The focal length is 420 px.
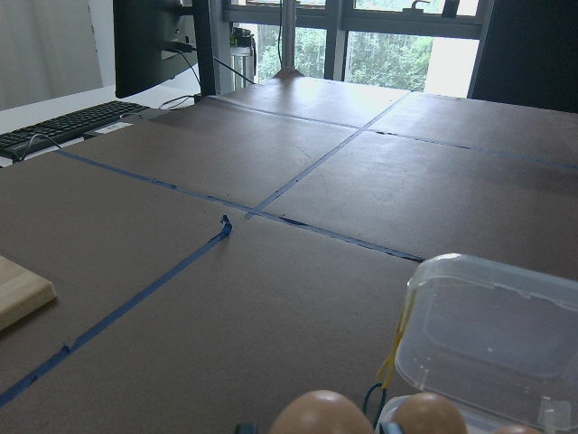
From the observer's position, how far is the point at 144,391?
300 millimetres

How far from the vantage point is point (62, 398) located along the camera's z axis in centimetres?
29.3

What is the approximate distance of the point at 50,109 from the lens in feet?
4.060

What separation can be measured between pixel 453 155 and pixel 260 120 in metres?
0.394

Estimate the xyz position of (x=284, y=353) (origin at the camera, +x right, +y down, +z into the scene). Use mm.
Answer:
(-4, 107, 334)

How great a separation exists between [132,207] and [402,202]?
14.03 inches

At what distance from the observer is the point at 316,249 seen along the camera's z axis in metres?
0.466

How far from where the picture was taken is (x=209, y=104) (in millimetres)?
990

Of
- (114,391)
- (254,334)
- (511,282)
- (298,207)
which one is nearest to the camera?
(511,282)

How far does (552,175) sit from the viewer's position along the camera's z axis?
66.9cm

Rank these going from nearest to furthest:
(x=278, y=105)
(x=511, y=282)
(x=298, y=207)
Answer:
(x=511, y=282) < (x=298, y=207) < (x=278, y=105)

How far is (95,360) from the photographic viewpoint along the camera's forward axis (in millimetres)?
323

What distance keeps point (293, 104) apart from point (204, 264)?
26.15 inches

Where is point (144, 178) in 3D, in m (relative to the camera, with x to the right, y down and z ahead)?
(-0.213, -0.060, 0.621)

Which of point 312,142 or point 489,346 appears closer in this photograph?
point 489,346

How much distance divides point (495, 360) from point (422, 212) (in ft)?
1.043

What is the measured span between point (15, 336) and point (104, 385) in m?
0.101

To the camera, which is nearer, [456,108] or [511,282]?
[511,282]

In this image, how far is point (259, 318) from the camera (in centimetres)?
36.8

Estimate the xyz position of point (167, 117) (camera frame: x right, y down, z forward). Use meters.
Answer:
(-0.258, -0.214, 0.889)

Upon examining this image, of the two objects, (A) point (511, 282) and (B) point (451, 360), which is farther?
(B) point (451, 360)

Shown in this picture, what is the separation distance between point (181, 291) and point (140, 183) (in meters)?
0.263

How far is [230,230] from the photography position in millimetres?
497
